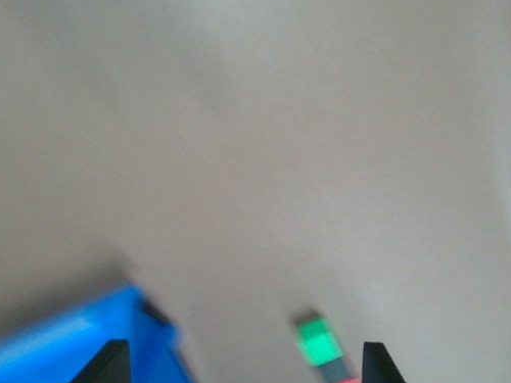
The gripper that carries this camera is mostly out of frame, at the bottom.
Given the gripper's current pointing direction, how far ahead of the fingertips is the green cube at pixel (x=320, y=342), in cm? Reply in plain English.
Moving straight along its axis, the tool tip reaches the level of the green cube at pixel (x=320, y=342) after 31.7 centimetres.
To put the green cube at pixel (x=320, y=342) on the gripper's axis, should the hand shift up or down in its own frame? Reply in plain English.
In the gripper's own frame, the vertical direction toward the green cube at pixel (x=320, y=342) is down.
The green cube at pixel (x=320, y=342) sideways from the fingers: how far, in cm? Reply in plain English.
Measured sideways from the fingers, the position of the green cube at pixel (x=320, y=342) is 7.0 centimetres to the right.
